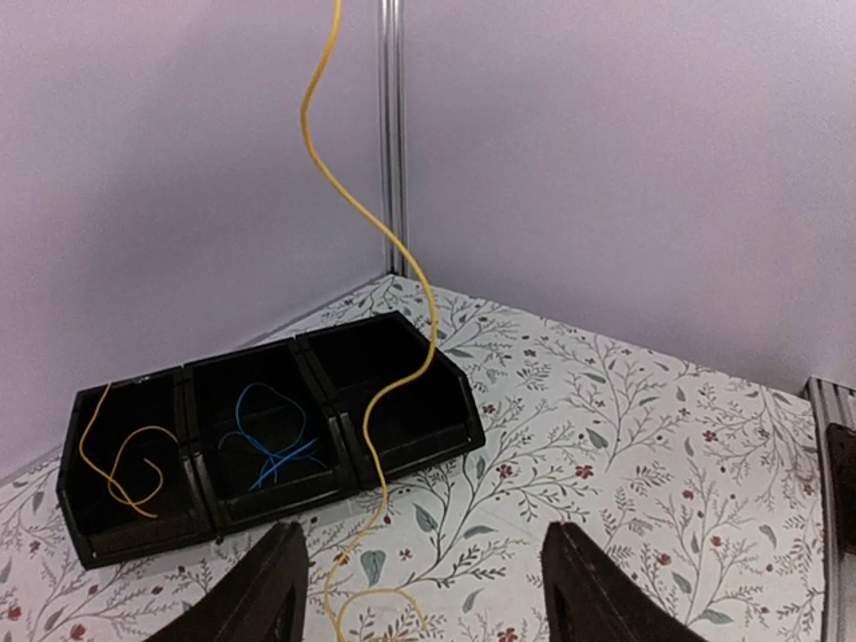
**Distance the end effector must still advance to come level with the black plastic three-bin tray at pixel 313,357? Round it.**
~30 cm

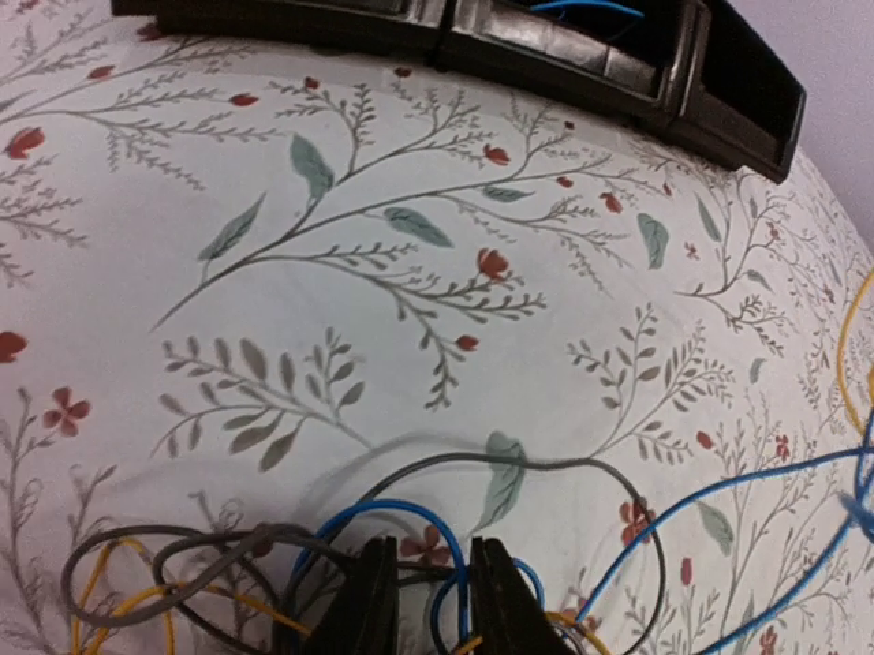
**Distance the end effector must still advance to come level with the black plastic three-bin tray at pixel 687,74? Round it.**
~15 cm

